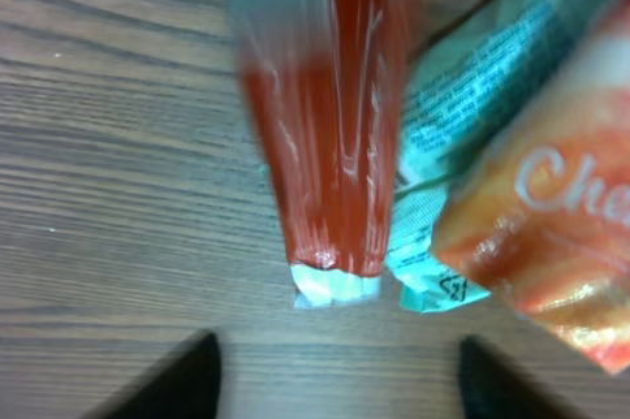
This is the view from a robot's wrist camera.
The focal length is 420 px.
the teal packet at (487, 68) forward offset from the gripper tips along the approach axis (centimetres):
2.3
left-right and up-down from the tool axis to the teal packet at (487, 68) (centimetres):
right: 3.1, up: 5.9
